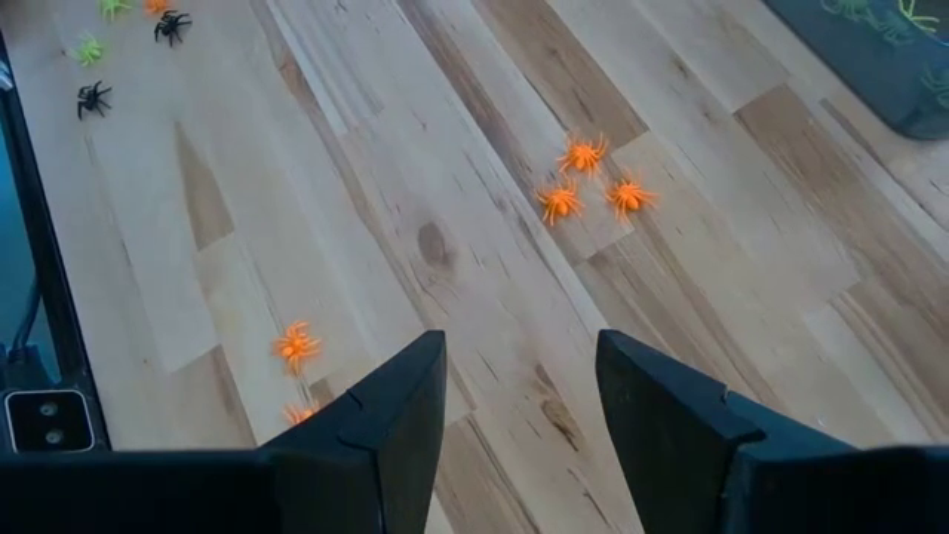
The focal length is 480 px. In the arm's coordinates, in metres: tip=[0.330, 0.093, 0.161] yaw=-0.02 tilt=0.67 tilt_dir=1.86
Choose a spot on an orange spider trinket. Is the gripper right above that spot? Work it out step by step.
Orange spider trinket: at (627, 195)
Spot straight below the gripper: (572, 380)
Gap right in the picture ≈ 0.037 m
Gap up in the picture ≈ 0.109 m
Picture right, in the arm's axes = (cos(yaw), sin(yaw)) = (cos(-0.02), sin(-0.02)) = (1.000, -0.020)
Picture up, in the arm's axes = (-sin(yaw), cos(yaw)) = (0.020, 1.000)
Move = gap right × picture right + gap up × picture up = 0.037 × (1.000, -0.020) + 0.109 × (0.020, 1.000) = (0.039, 0.108) m
New position = tip + move = (0.330, 0.093) + (0.039, 0.108) = (0.369, 0.201) m
Length of the move = √(0.039² + 0.108²) = 0.115 m
Lined up (within 0.02 m)? 0.115 ≥ 0.02, so no
